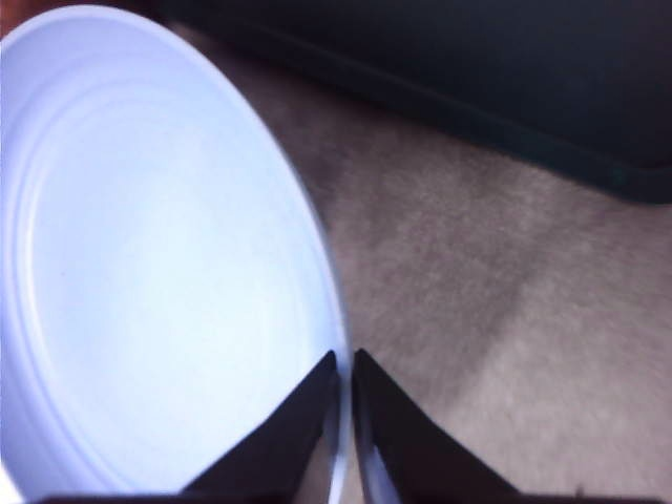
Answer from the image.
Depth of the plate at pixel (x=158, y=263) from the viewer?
16.5 cm
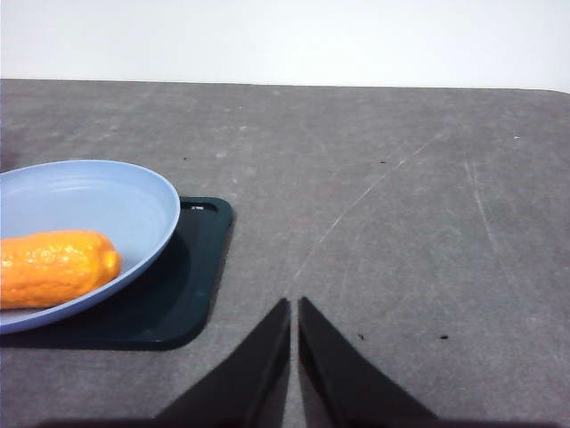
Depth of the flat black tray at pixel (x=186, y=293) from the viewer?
27.7 cm
